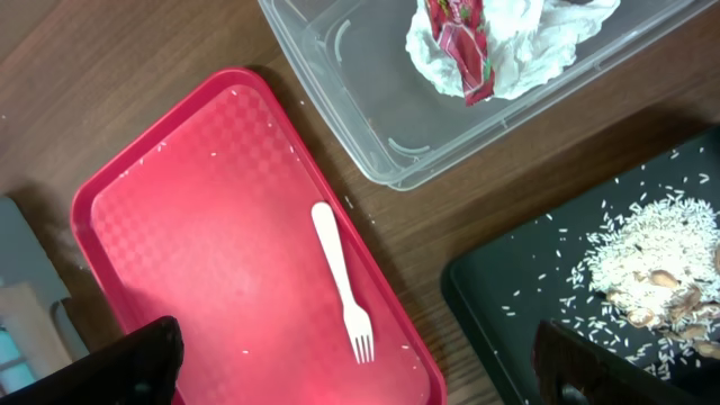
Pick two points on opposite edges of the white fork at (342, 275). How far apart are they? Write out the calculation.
Real size ≈ 16.5 cm
Edge pixels: (319, 203), (370, 361)
Apparent size = √((370 - 319)² + (361 - 203)²) = 166 px
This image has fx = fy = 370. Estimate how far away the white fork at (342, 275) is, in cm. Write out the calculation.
Depth = focal length × real size / apparent size = 370 × 16.5 / 166 = 36.8 cm
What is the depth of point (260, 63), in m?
0.38
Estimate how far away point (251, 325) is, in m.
0.39
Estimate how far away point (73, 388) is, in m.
0.06
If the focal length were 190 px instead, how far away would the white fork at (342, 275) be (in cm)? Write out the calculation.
Depth = focal length × real size / apparent size = 190 × 16.5 / 166 = 18.9 cm
